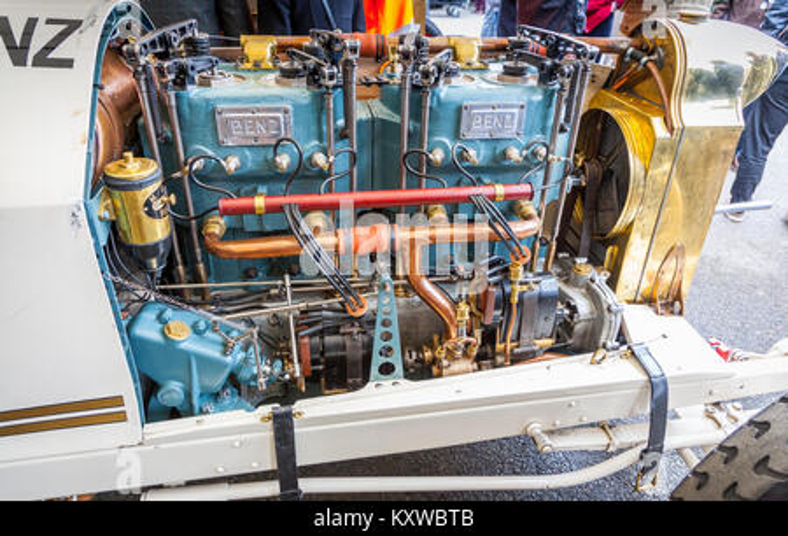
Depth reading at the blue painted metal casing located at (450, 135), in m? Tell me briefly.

About 1.43 metres from the camera.

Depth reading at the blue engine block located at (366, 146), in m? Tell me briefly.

About 1.49 metres from the camera.

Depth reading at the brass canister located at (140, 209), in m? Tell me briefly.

About 1.21 metres from the camera.

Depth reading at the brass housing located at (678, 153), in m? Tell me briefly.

About 1.48 metres from the camera.

